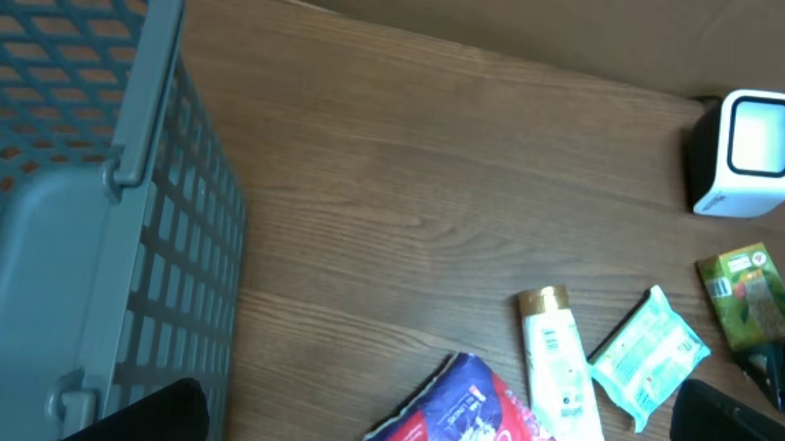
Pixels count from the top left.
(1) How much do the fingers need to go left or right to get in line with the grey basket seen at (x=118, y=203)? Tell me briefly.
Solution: 14.2 cm to the left, approximately.
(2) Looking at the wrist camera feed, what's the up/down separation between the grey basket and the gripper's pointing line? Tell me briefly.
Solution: 0.2 cm up.
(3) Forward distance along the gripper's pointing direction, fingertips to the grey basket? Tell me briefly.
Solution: Still 11.8 cm.
